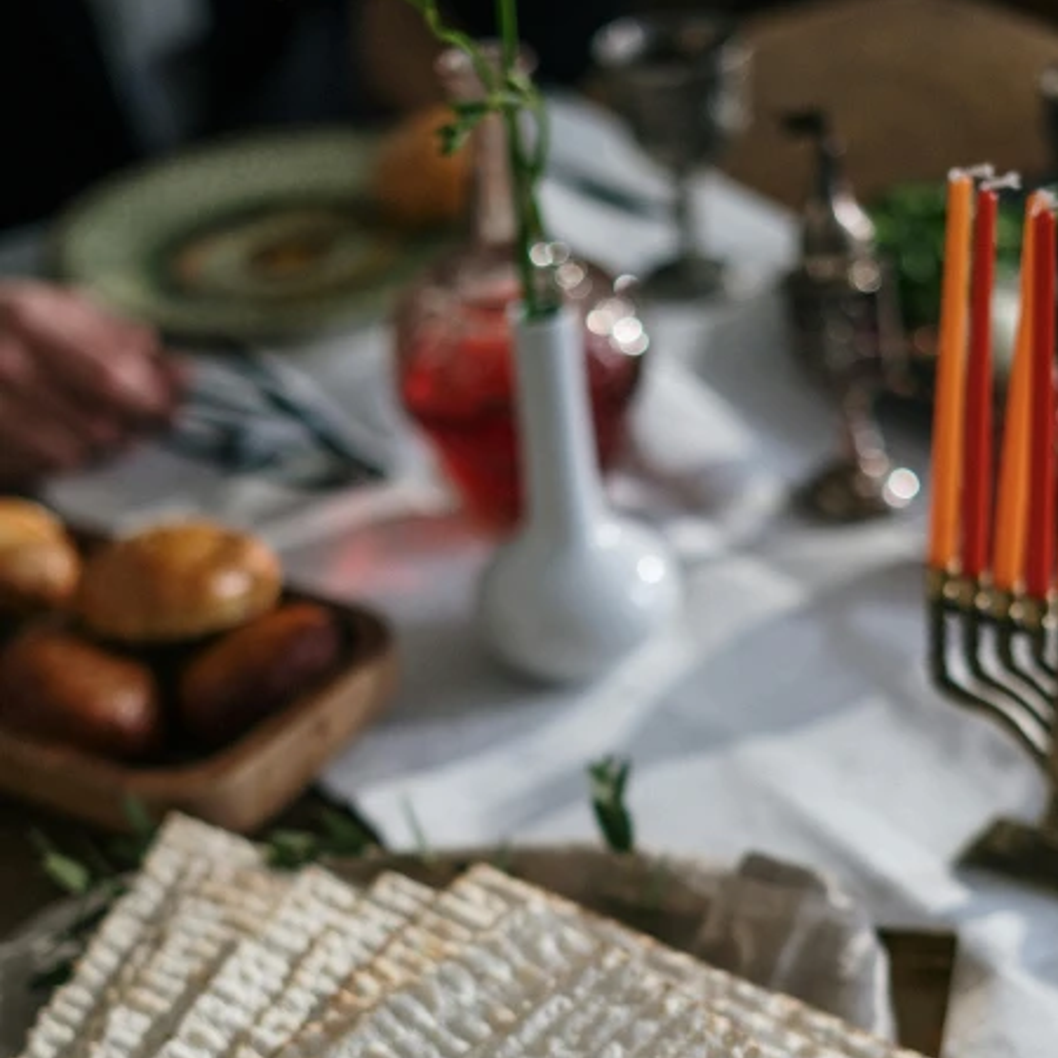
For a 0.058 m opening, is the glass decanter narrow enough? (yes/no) No
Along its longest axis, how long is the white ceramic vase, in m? My estimate is 0.14 m.
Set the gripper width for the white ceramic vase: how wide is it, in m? About 0.06 m, judging by the image.
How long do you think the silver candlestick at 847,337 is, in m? 0.18 m.
